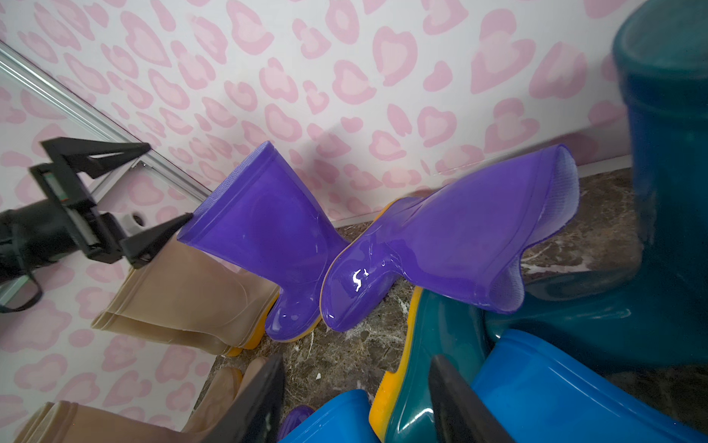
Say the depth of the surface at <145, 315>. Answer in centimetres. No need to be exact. 42 cm
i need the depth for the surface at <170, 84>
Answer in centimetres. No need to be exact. 46 cm
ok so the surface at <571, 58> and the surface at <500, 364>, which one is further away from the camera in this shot the surface at <571, 58>
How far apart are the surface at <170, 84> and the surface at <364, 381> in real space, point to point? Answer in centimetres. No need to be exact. 57 cm
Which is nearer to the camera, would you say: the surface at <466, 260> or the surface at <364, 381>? the surface at <466, 260>
